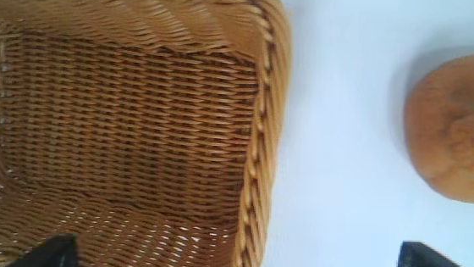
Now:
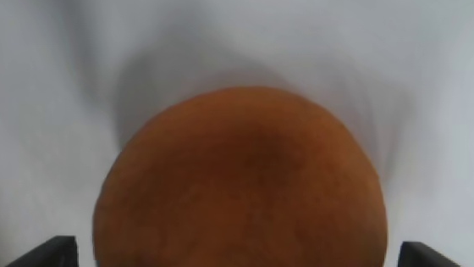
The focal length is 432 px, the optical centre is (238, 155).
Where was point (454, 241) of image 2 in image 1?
out of view
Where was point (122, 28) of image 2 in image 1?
[441, 3]
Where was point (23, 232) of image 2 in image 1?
[317, 107]
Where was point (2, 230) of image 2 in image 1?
[304, 102]
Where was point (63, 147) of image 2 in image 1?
[371, 61]
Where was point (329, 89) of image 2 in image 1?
out of view
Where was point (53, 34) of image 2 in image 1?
out of view
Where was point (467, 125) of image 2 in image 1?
out of view
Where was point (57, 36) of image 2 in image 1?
out of view
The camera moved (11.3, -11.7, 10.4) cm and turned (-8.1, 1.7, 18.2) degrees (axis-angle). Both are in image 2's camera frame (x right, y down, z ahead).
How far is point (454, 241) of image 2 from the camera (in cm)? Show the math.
In image 1: out of view, so can't triangulate
Estimated depth ~ 14.6 cm
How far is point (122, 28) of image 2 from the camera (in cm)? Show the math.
In image 1: (441, 3)
Lens distortion: small
Corrected for the turn = (441, 3) rotated by (8.1, -1.7, -18.2) degrees = (369, -125)
Disparity in x = 369 - 122 = 247 px
Pixels from centre = 369 - 238 = 131 px
Depth = (focal length * move right - pixels from centre * move ahead) / disparity = (432 * 11.3 - 131 * 10.4) / 247 = (4881.6 - 1362.4) / 247 = 3519.2 / 247 = 14.2 cm
